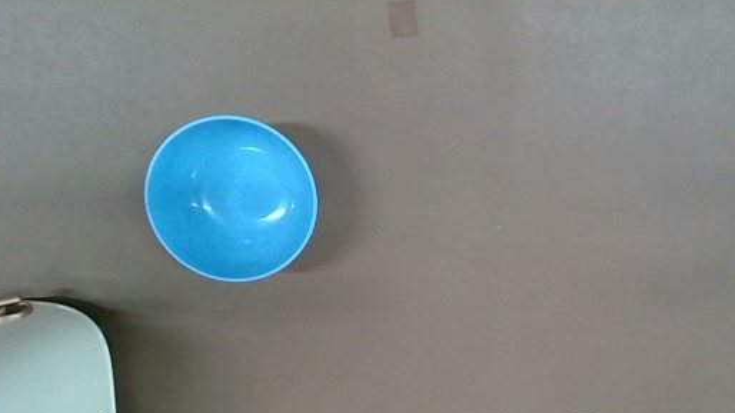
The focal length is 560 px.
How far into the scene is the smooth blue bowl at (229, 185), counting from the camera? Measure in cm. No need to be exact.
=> 48 centimetres
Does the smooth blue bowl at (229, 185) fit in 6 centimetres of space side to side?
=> No
